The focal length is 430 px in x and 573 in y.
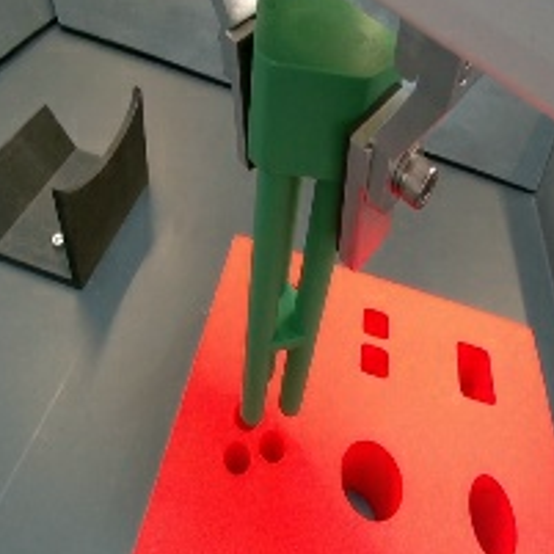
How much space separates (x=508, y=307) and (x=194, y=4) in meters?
0.452

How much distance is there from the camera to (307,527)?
220 millimetres

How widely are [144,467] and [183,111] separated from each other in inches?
12.84

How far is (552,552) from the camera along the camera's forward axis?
0.227 m

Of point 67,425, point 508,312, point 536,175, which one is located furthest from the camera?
point 536,175

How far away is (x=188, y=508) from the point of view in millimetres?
218

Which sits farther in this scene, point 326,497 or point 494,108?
point 494,108

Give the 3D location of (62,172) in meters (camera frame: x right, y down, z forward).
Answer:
(-0.202, -0.074, 0.408)

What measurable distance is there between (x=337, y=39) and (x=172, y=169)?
34.8cm

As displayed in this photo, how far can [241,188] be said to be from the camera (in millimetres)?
439

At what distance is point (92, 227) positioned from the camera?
34.3 centimetres

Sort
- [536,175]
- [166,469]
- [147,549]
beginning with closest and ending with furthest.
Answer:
[147,549], [166,469], [536,175]

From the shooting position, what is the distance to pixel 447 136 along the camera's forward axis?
0.507 m

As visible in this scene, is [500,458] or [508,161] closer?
[500,458]

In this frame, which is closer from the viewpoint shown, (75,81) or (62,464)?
(62,464)

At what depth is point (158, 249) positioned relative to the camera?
0.381 metres

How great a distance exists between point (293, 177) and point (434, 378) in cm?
19.0

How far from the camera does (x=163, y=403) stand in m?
0.302

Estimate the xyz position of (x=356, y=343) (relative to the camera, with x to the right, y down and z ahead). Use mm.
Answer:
(54, 33, 287)

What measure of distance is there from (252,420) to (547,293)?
13.72 inches

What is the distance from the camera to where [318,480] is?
234mm

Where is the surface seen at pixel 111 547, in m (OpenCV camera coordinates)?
(-0.096, 0.117, 0.251)

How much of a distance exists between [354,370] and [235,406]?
78mm
